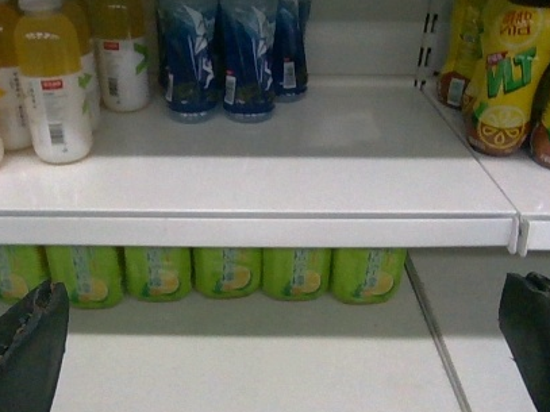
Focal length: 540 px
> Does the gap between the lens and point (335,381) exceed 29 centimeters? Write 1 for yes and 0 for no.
1
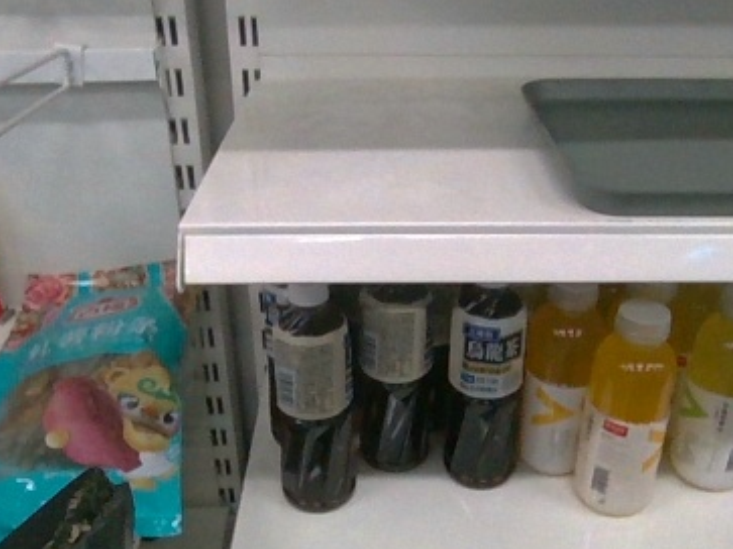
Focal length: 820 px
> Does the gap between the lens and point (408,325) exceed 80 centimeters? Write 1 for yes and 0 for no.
0
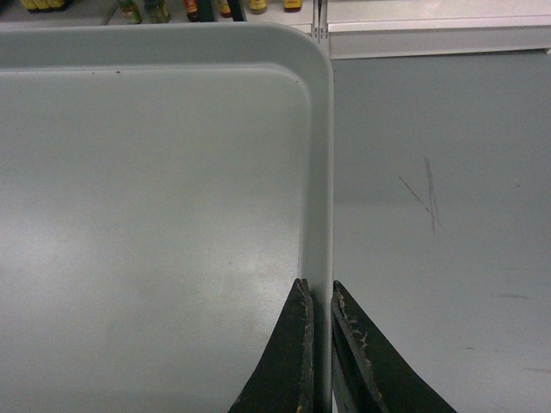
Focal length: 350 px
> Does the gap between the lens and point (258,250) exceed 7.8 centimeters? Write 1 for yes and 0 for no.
1
